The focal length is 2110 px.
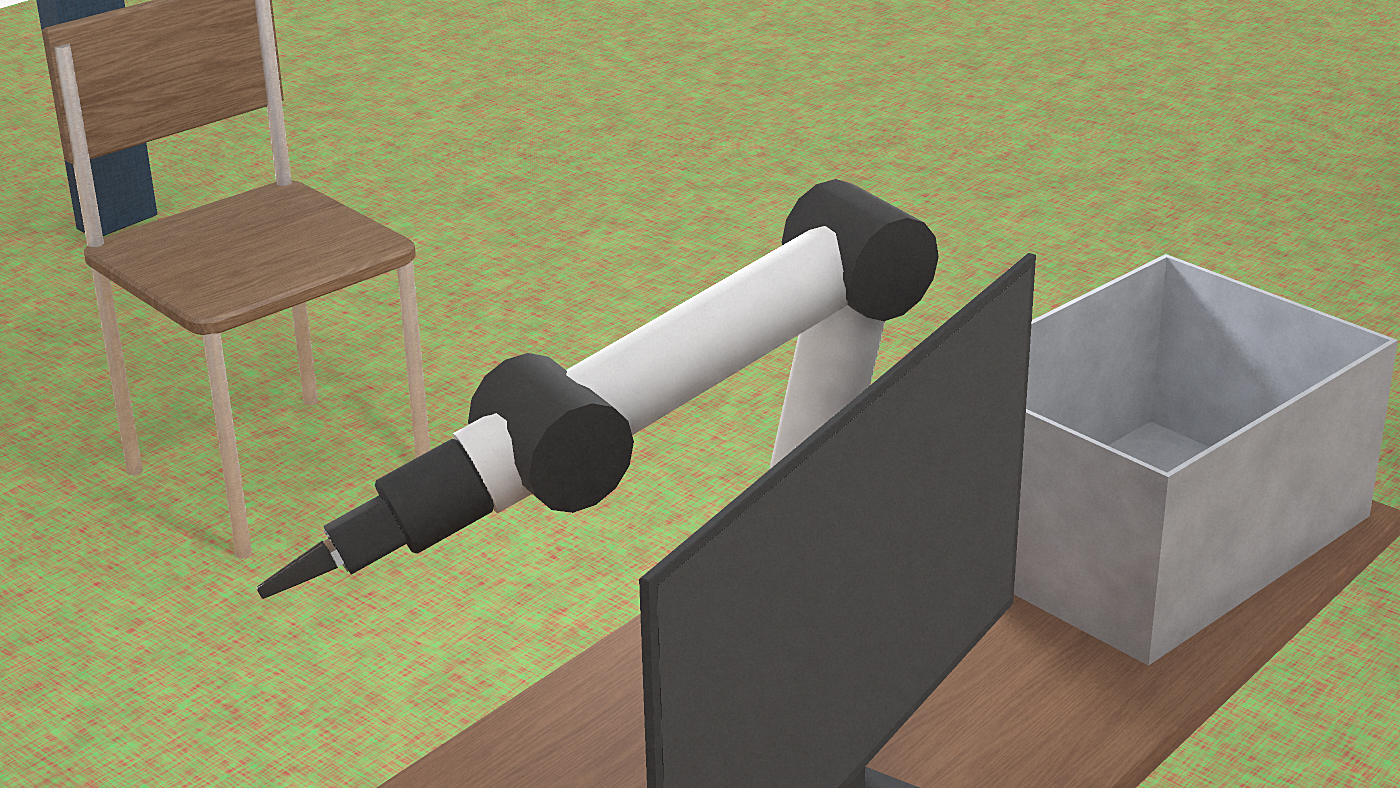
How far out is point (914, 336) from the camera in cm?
428.4

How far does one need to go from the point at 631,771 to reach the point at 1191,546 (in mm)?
594

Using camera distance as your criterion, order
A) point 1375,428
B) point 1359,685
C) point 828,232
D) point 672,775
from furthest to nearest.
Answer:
point 1359,685 → point 1375,428 → point 828,232 → point 672,775

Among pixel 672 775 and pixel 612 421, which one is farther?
pixel 612 421

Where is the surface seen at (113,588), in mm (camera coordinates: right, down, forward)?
(-984, 326, 3537)

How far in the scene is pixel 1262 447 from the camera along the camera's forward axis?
6.908ft

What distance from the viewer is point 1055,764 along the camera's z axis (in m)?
1.971

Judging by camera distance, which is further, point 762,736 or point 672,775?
point 762,736

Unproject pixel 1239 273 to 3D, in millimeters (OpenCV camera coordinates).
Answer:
(1155, -258, 4512)

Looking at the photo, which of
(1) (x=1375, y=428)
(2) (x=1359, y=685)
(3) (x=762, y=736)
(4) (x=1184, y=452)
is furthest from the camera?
(2) (x=1359, y=685)

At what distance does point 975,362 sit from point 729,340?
212 mm

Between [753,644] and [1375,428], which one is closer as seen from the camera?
[753,644]

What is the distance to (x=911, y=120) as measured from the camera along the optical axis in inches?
209.18

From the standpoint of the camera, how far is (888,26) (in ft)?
19.478

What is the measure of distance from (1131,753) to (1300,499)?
1.272 ft

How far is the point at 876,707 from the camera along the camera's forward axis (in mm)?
1804

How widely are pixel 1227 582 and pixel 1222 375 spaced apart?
342 mm

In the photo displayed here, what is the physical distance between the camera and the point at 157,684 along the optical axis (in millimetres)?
3300

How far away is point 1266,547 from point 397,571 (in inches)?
69.61

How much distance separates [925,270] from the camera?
73.40 inches

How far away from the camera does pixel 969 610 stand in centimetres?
193.2

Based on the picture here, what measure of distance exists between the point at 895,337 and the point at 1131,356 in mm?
1844

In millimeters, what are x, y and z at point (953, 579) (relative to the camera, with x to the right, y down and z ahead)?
(226, 165, 1879)
